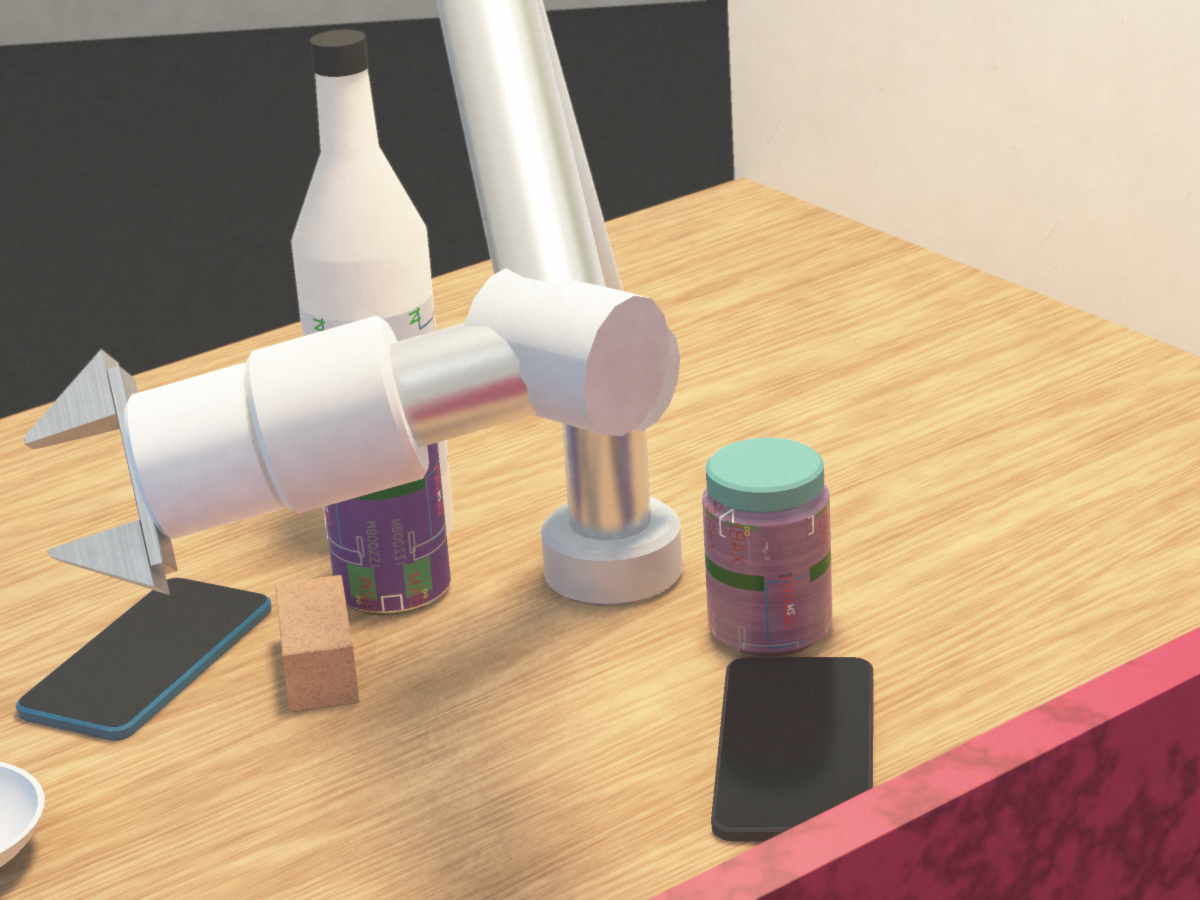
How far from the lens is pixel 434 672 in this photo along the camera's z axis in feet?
4.594

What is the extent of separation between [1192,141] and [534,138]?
65.3 cm

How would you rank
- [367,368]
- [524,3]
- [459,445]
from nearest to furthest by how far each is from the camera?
[367,368]
[524,3]
[459,445]

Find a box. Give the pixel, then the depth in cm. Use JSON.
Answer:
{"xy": [316, 643], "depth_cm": 136.4}

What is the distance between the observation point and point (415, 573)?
4.746 feet

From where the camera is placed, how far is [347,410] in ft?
3.502

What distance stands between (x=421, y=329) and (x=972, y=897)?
28.91 inches

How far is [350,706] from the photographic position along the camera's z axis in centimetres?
137.4

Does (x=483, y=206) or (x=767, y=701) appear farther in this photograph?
(x=767, y=701)

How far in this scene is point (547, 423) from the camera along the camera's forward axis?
1.667m

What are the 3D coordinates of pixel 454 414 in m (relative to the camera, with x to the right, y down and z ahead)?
(-0.060, -0.015, 1.082)

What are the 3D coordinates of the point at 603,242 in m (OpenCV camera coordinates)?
(0.002, -0.108, 1.364)

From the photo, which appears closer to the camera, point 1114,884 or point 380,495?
point 1114,884

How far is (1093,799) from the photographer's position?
2.698 feet

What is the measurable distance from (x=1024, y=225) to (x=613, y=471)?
1.618 ft

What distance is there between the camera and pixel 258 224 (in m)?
3.776

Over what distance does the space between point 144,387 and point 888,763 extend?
0.670 meters

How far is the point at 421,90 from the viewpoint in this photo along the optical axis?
14.040ft
